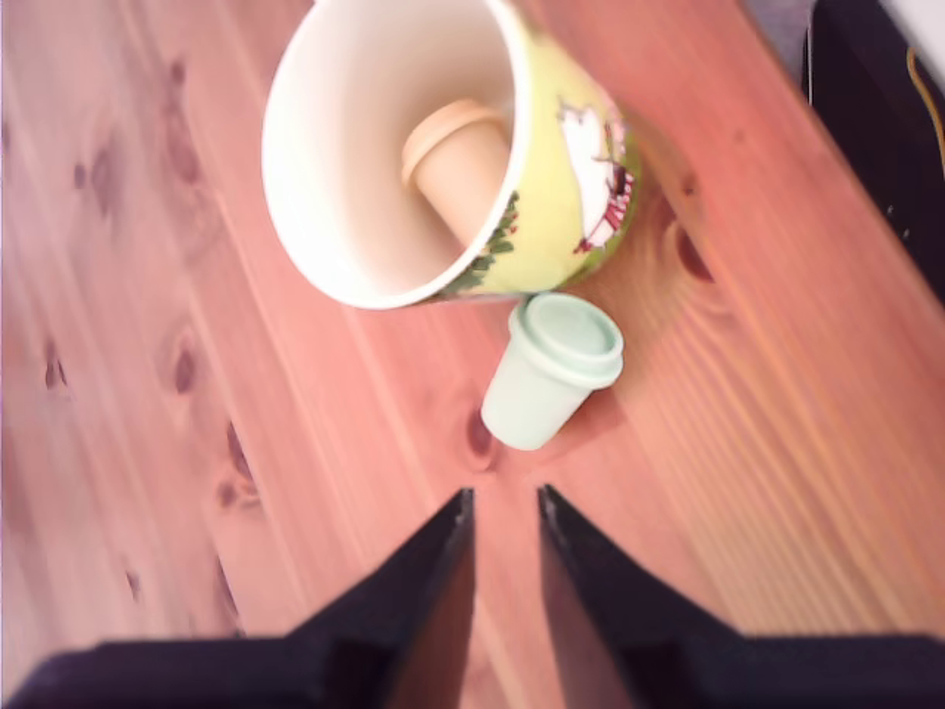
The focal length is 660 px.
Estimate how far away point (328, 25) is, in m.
0.173
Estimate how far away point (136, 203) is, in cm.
36.6
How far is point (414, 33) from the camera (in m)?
0.181
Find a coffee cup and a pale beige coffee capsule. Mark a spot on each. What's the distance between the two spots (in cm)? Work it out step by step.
Coffee cup: at (369, 67), depth ≈ 18.8 cm
Pale beige coffee capsule: at (454, 155), depth ≈ 20.0 cm
Gap across the image ≈ 3.2 cm
Depth gap = 20.0 - 18.8 = 1.2 cm
Straight-line distance = sqrt(gap across the image^2 + depth gap^2) = sqrt(3.2^2 + 1.2^2) = 3.4 cm
